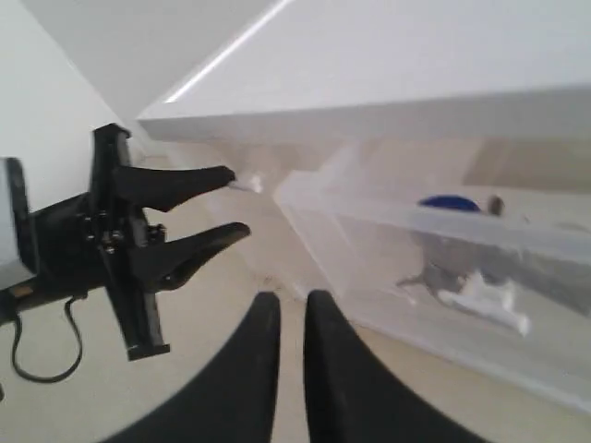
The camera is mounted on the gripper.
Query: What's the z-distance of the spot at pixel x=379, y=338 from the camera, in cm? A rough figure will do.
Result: Roughly 39 centimeters.
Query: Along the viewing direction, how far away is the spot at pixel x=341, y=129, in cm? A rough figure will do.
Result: Roughly 20 centimeters.
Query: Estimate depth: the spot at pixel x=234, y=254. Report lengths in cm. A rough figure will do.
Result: Roughly 59 centimeters.
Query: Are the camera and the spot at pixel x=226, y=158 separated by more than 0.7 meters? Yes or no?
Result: No.
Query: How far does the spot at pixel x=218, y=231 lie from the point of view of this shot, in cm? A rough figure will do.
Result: Roughly 31 centimeters.
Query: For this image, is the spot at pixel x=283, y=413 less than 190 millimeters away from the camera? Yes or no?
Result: No.
